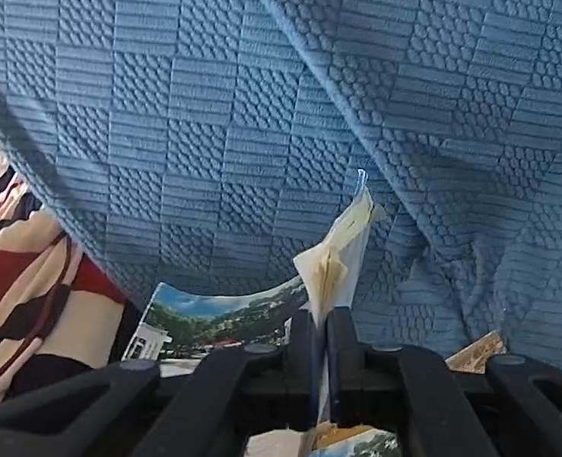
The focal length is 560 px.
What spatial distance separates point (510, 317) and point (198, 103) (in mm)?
356

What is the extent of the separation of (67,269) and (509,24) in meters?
0.605

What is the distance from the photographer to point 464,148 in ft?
1.665

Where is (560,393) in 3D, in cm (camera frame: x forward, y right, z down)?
(7.8, 4.3, 2.6)

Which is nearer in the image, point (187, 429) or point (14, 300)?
point (187, 429)

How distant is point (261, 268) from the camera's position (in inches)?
25.55

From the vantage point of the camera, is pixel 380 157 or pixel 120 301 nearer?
pixel 380 157

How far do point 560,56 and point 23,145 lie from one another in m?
0.567

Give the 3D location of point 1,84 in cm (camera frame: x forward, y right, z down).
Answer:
(55.3, -30.9, -15.1)

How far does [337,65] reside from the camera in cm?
46.8

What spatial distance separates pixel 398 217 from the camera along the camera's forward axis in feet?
1.910

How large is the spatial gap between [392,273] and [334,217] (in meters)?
0.087

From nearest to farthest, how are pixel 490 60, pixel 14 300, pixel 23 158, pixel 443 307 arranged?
pixel 490 60, pixel 443 307, pixel 23 158, pixel 14 300

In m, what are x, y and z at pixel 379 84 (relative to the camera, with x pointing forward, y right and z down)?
(0.478, 0.085, -0.126)

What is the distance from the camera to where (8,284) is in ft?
2.364

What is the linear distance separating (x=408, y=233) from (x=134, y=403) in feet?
1.744

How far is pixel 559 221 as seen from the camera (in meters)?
0.506

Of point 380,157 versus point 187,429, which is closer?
point 187,429

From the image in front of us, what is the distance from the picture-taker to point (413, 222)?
0.579 meters

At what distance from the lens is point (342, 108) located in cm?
49.2

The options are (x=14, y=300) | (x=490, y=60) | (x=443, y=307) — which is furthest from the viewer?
(x=14, y=300)

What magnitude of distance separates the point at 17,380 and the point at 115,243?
0.661 ft

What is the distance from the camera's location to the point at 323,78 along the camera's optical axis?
1.559 feet
